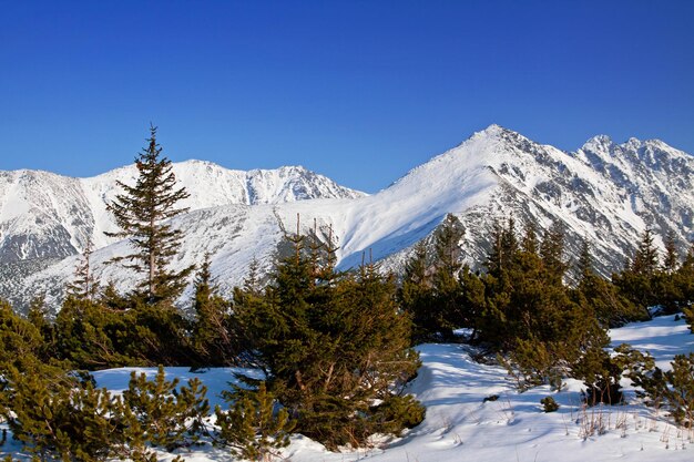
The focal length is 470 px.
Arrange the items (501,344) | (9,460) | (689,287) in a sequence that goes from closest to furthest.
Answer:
1. (9,460)
2. (501,344)
3. (689,287)

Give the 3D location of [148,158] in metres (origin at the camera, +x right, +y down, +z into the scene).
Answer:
(-10.27, -3.72, 24.42)

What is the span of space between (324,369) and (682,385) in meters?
5.74

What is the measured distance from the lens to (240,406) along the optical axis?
729 cm

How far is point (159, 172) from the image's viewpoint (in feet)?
79.4

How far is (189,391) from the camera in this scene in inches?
288

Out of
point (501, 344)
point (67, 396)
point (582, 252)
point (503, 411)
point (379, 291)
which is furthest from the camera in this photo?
point (582, 252)

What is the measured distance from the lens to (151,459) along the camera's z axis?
637 centimetres

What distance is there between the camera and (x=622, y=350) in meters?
8.33

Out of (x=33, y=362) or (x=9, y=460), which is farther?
(x=33, y=362)

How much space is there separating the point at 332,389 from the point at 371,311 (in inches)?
64.6

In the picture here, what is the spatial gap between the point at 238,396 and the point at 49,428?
2.73 meters

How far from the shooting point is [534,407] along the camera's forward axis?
8.13m

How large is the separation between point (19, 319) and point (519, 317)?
13.1 metres

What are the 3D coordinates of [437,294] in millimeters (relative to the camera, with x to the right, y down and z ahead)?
(3083, 2156, 16141)

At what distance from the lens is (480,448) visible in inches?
269

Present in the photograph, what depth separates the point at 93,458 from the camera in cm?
655

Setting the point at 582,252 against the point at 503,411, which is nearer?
the point at 503,411

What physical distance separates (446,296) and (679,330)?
6.00 metres

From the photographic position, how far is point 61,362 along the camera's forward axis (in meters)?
10.6

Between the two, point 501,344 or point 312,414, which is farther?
point 501,344

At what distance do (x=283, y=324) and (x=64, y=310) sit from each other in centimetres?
1144

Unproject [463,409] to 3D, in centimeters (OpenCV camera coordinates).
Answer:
(216, 330, 873)
